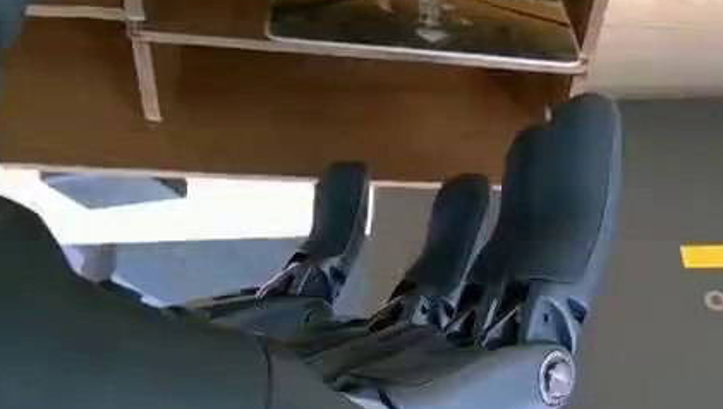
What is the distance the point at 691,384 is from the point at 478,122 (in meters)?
0.17

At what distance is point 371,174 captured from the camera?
0.19 meters

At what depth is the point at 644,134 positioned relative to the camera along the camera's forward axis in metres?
0.38

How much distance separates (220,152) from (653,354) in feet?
0.66

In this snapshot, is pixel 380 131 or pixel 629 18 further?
pixel 629 18

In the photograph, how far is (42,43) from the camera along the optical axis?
0.20 meters

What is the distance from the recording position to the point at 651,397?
284 mm

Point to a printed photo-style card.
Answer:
(437,7)

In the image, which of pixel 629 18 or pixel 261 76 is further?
pixel 629 18

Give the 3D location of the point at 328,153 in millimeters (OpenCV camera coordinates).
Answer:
(-7, -13, 191)

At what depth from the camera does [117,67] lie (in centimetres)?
19.6

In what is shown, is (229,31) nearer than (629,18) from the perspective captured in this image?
Yes

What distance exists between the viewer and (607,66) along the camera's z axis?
14.70 inches

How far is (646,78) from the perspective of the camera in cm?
37.8

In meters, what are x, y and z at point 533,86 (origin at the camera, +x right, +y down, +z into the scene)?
(0.045, -0.031, 0.192)

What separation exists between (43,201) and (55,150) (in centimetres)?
39.4

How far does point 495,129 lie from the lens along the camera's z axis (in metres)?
0.19

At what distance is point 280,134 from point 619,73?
24.7 cm
